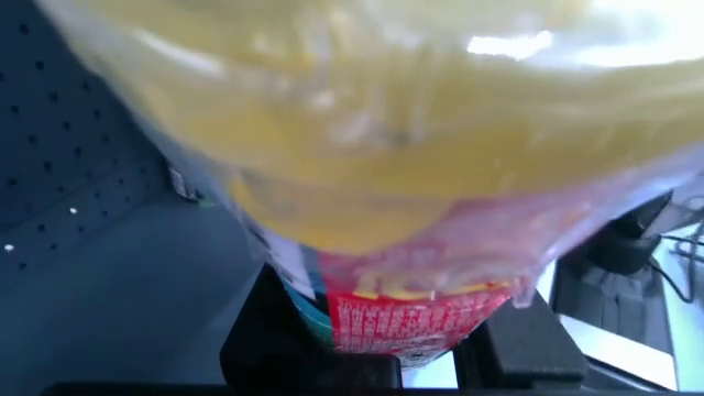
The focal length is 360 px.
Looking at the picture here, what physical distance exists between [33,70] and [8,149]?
59 millimetres

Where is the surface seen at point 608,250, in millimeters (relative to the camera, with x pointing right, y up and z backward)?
(356, -66, -492)

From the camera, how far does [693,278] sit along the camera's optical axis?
1.693 feet

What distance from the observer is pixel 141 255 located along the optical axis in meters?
0.33

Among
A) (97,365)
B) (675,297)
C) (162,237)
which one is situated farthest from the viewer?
(675,297)

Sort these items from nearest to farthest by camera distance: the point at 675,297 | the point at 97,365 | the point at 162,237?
the point at 97,365 → the point at 162,237 → the point at 675,297

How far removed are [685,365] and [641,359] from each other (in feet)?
0.16

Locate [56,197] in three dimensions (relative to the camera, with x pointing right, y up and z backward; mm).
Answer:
(-248, 4, -298)

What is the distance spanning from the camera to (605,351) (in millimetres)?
423

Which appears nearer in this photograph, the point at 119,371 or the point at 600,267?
the point at 119,371

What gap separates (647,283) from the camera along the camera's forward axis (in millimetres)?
494

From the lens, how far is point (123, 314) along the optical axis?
28.9 cm

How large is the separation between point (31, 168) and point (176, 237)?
12.6 cm

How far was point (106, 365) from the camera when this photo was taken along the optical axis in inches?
10.11

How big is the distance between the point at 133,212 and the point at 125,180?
0.04 meters

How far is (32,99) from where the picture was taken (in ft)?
0.84

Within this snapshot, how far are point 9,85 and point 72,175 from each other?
0.08 meters

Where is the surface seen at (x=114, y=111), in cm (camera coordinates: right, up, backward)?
(-21.0, 8.1, -31.5)

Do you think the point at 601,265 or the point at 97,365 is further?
the point at 601,265

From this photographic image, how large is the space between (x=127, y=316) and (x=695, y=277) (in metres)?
0.72

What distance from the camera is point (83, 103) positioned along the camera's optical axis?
0.29 m

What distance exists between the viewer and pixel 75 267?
0.31 metres
